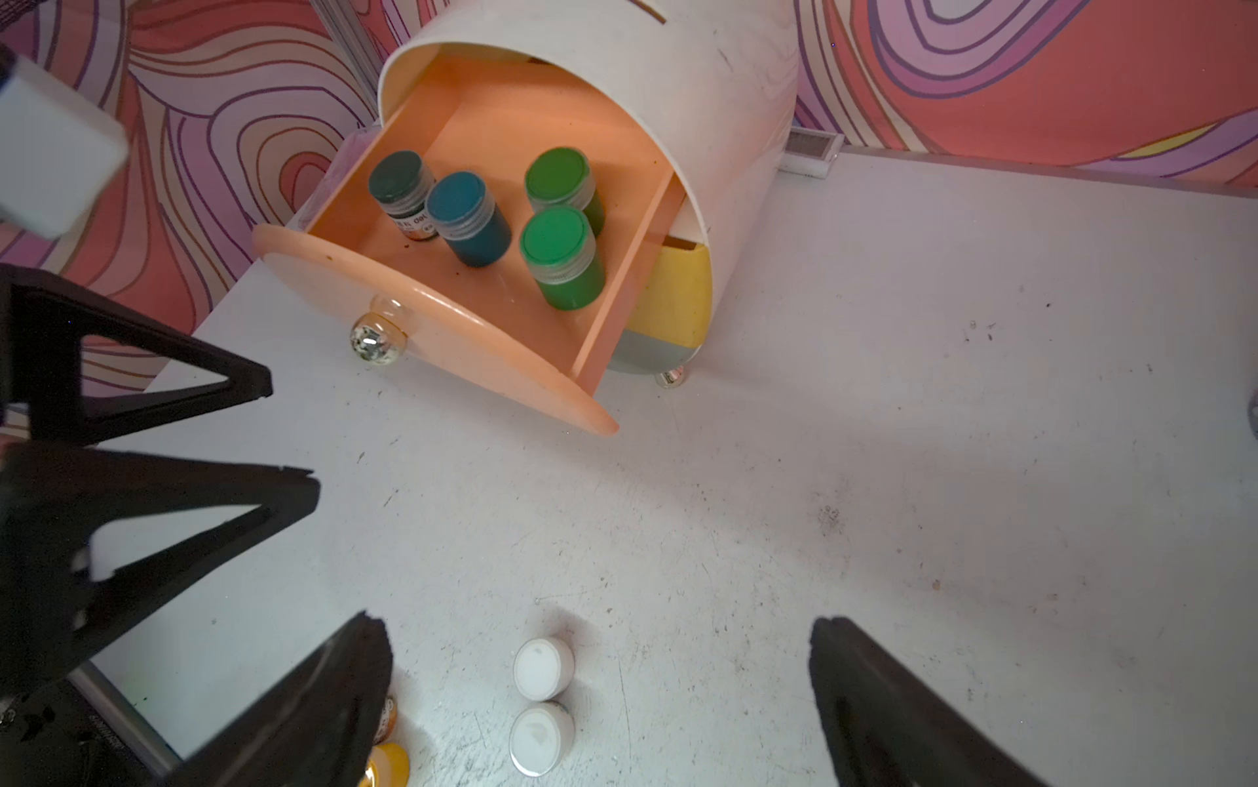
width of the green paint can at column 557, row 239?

33 mm

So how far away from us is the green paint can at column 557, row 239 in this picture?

204 mm

